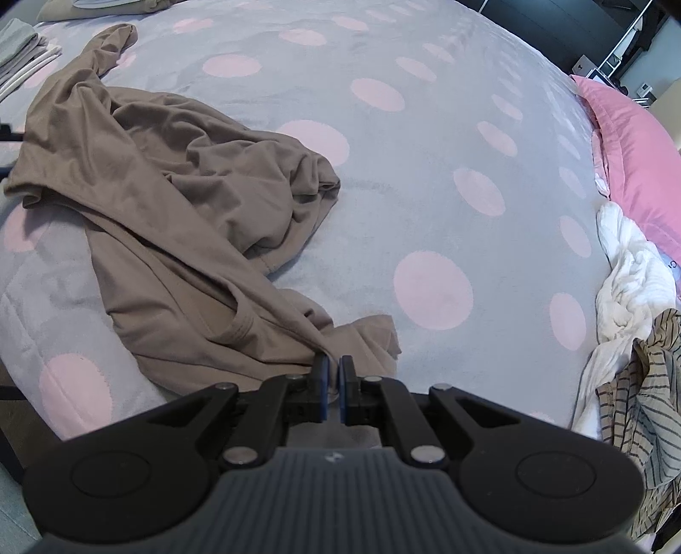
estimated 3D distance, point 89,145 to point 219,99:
6.2 inches
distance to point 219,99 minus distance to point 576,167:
-6.9 inches
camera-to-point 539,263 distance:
12.1 inches
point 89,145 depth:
7.0 inches
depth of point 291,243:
9.1 inches
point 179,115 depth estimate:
8.3 inches
